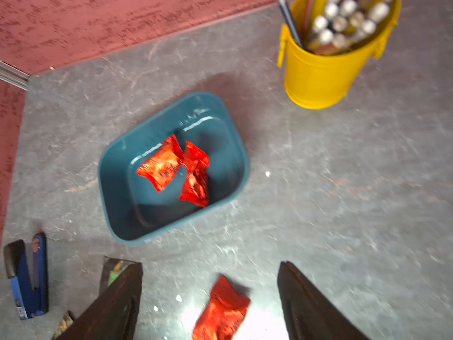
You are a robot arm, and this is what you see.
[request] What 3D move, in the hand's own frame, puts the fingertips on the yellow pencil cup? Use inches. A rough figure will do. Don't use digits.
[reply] right five inches, up three inches, forward seven inches
